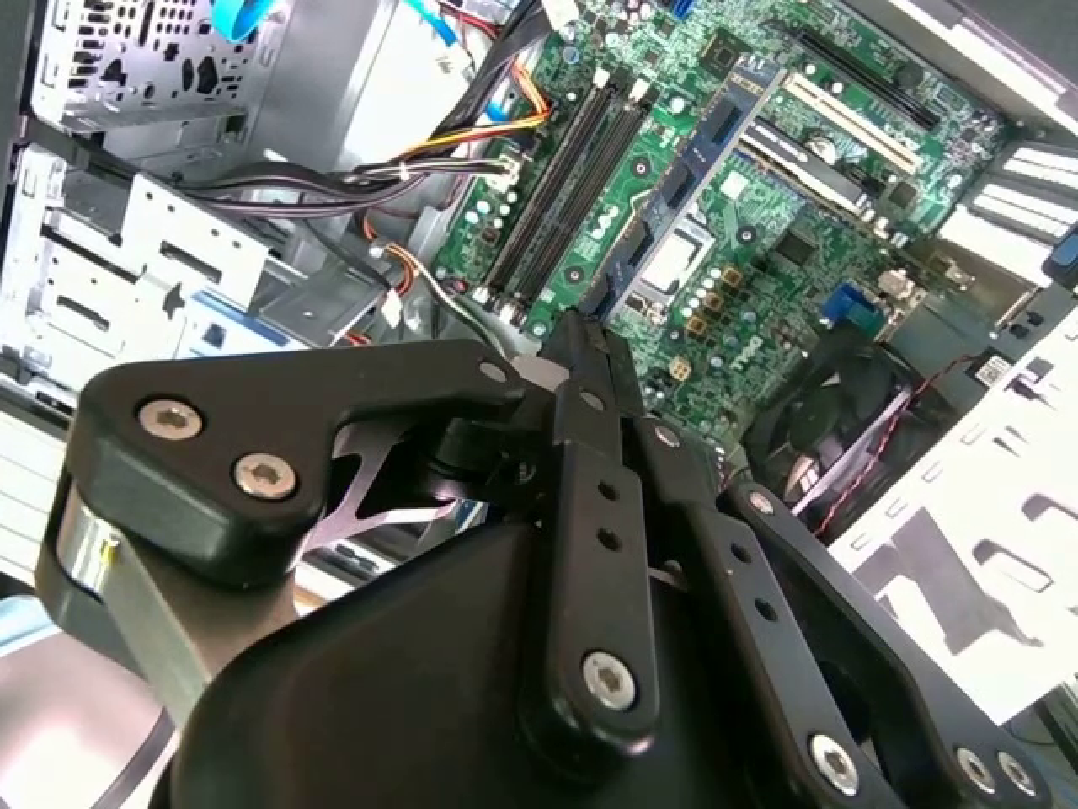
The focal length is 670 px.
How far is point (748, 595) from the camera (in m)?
0.084
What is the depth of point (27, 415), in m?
0.319
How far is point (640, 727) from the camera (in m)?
0.061
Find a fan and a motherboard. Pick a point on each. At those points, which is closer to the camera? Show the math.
Fan: at (821, 428), depth ≈ 33.1 cm
Motherboard: at (753, 194), depth ≈ 38.8 cm
Comparison: 33.1 < 38.8
Closer to the camera: fan
